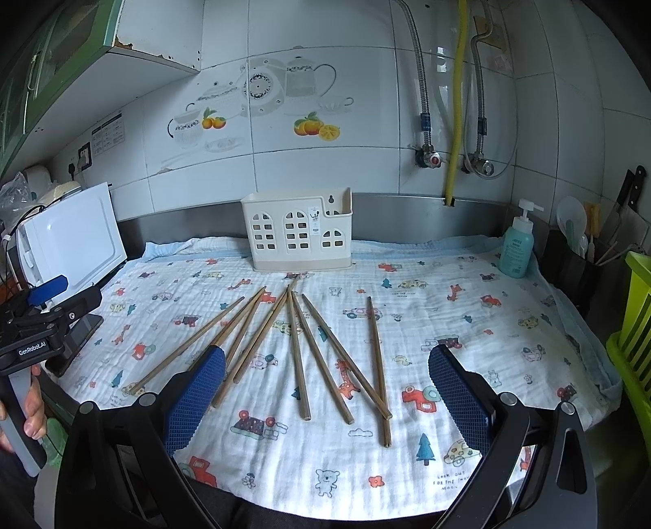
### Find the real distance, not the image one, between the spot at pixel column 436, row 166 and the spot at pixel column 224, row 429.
55.1 cm.

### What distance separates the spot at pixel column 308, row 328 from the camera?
32.5 cm.

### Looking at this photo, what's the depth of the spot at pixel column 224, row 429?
20.2 cm.

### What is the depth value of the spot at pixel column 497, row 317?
31.8 cm.

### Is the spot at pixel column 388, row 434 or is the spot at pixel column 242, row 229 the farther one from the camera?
The spot at pixel column 242, row 229.

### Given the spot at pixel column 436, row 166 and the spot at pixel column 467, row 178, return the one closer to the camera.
The spot at pixel column 436, row 166.

